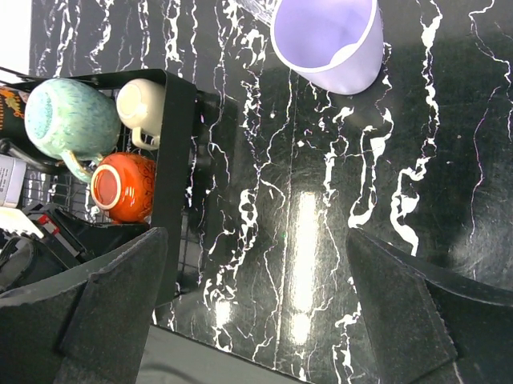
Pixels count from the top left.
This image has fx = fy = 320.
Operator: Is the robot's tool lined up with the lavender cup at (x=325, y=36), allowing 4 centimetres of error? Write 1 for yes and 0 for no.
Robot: 0
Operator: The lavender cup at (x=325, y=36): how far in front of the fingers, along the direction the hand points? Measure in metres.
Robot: approx. 0.213 metres
